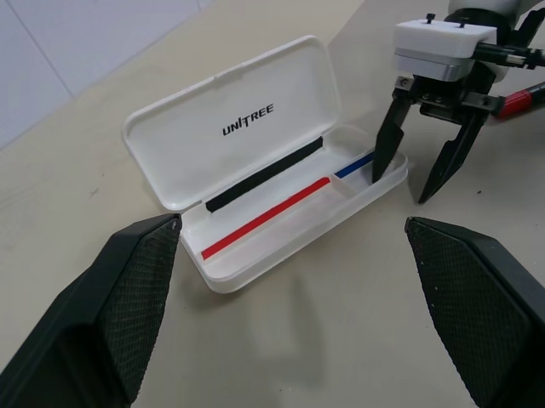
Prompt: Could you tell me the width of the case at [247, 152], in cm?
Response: 18.2

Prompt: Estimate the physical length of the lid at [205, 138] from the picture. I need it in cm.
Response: 18.3

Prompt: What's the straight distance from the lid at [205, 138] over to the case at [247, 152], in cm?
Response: 4.2

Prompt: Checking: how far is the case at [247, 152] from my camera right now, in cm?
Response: 29.8

